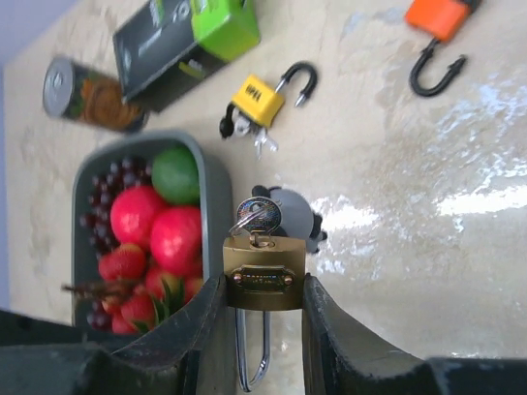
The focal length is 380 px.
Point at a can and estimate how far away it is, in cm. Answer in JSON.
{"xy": [80, 94], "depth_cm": 44.3}
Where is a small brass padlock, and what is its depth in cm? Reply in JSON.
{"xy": [263, 265], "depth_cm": 13.7}
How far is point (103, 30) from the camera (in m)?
0.59
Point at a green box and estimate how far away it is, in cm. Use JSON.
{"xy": [175, 43], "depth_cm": 41.6}
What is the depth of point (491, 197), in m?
0.29
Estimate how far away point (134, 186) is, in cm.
47.3
